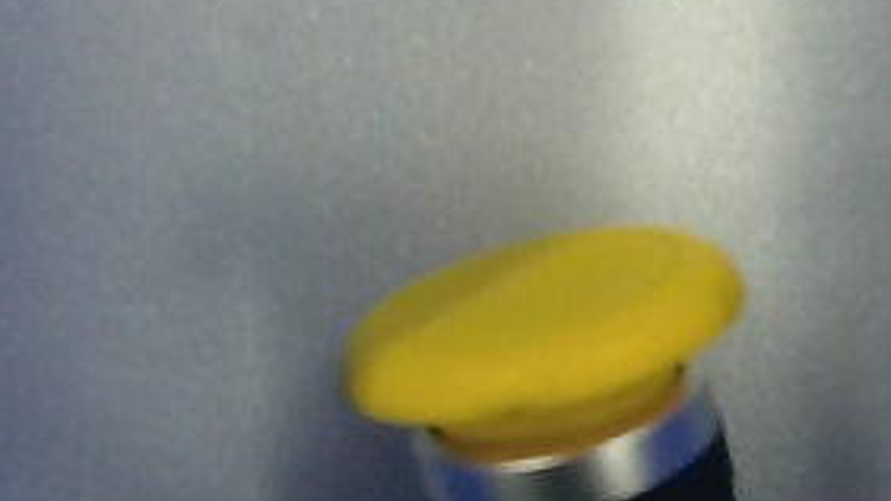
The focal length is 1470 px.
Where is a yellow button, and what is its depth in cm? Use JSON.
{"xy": [537, 347], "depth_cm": 13.2}
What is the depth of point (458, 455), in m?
0.133
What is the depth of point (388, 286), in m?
0.160
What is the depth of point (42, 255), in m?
0.159
